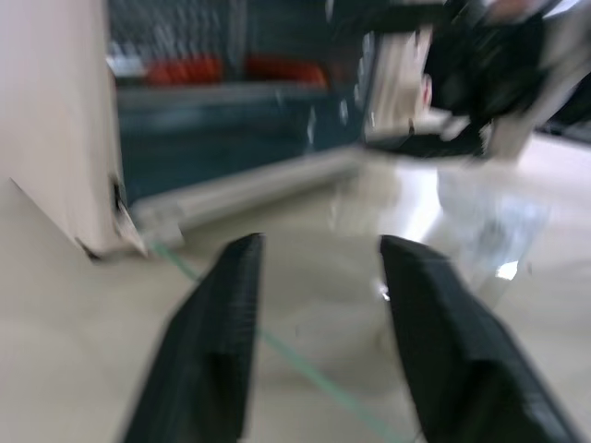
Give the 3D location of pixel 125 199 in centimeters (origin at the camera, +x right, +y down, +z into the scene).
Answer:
(-8.6, -1.1, 18.4)

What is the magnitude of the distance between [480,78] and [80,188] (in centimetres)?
23.3

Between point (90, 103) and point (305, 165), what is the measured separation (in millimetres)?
170

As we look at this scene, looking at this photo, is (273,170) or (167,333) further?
(273,170)

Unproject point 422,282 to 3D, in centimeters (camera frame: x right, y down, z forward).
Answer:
(2.6, 1.3, 7.5)

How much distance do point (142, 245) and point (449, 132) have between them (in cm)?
19.4

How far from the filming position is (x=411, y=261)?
8.1 centimetres

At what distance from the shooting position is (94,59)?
0.484ft

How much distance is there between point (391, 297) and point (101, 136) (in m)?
0.15

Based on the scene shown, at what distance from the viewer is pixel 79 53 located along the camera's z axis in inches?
5.72

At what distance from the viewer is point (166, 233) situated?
19.5 cm

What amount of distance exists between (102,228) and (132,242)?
0.63 inches

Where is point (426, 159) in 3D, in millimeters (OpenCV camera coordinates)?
(84, -41, 232)

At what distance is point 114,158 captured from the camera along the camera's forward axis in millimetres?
172

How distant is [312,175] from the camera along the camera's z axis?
0.975 feet

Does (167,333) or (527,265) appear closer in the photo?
(167,333)

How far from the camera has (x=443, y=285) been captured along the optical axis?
0.07m

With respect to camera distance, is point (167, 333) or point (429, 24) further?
point (429, 24)

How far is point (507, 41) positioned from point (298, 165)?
158mm

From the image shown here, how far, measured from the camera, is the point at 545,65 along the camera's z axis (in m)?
0.20

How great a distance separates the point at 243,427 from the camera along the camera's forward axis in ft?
0.26
